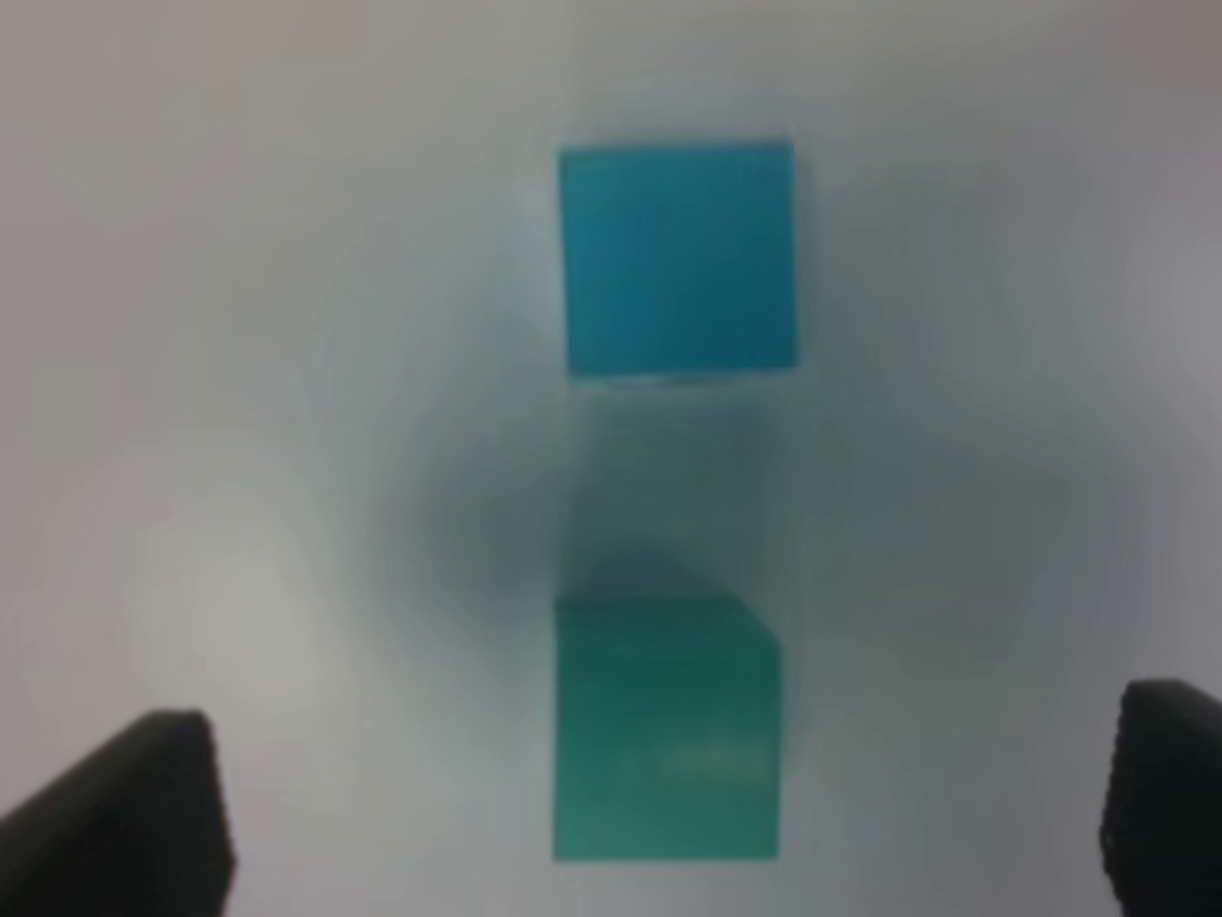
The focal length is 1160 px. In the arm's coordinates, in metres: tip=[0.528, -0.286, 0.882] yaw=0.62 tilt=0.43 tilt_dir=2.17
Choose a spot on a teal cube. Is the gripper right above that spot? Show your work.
Teal cube: at (665, 725)
Where the gripper would land: (610, 653)
Gap right in the image ≈ 0.008 m
Gap up in the image ≈ -0.011 m
Image right, in the arm's axes = (cos(yaw), sin(yaw)) = (cos(0.62), sin(0.62)) = (0.814, 0.581)
Image up, in the arm's axes = (-sin(yaw), cos(yaw)) = (-0.581, 0.814)
Move = gap right · image right + gap up · image up = 0.008 · (0.814, 0.581) + (-0.011) · (-0.581, 0.814) = (0.013, -0.004) m
Goal = tip + move = (0.528, -0.286) + (0.013, -0.004) = (0.541, -0.290) m
Distance to move = √(0.013² + (-0.004)²) = 0.014 m
Lined up (within 0.02 m)? 0.014 < 0.02, so yes
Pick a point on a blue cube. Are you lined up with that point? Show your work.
Blue cube: at (678, 258)
Where the gripper would land: (610, 653)
Gap right in the image ≈ 0.010 m
Gap up in the image ≈ 0.064 m
Image right, in the arm's axes = (cos(yaw), sin(yaw)) = (cos(0.62), sin(0.62)) = (0.814, 0.581)
Image up, in the arm's axes = (-sin(yaw), cos(yaw)) = (-0.581, 0.814)
Move = gap right · image right + gap up · image up = 0.010 · (0.814, 0.581) + 0.064 · (-0.581, 0.814) = (-0.029, 0.058) m
Goal = tip + move = (0.528, -0.286) + (-0.029, 0.058) = (0.499, -0.228) m
Distance to move = √((-0.029)² + 0.058²) = 0.065 m
Lined up (within 0.02 m)? 0.065 ≥ 0.02, so no
